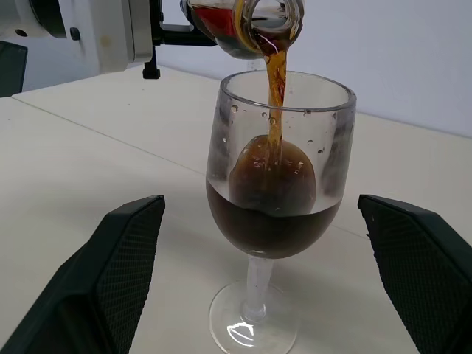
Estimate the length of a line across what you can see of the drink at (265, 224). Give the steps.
Physical size ≈ 5.9 cm
Edges: (213, 217), (323, 232)
Apparent size = sqrt((323 - 213)^2 + (232 - 217)^2) = 111 px
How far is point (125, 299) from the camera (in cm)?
6.7
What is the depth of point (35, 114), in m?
0.535
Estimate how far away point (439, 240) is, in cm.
6.6
